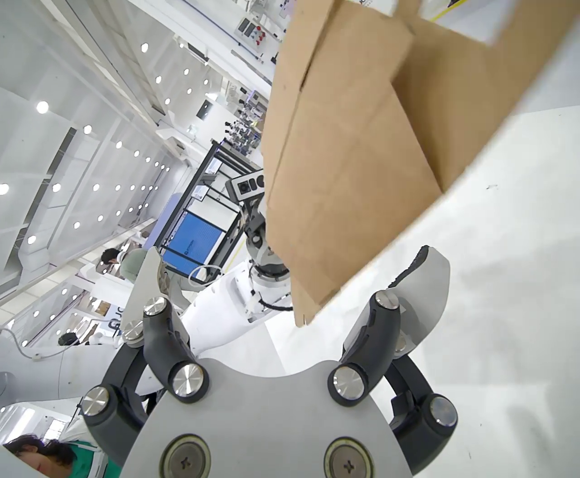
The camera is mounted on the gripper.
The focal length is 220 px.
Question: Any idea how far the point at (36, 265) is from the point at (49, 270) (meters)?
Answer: They're about 0.379 m apart.

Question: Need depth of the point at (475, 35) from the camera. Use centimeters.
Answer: Estimated at 130.8 cm.

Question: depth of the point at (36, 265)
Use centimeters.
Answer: 399.1 cm or so.

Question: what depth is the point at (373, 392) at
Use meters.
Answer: The point at (373, 392) sits about 0.301 m away.

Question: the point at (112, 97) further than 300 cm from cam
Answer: yes

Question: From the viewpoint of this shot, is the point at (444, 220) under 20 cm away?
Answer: no

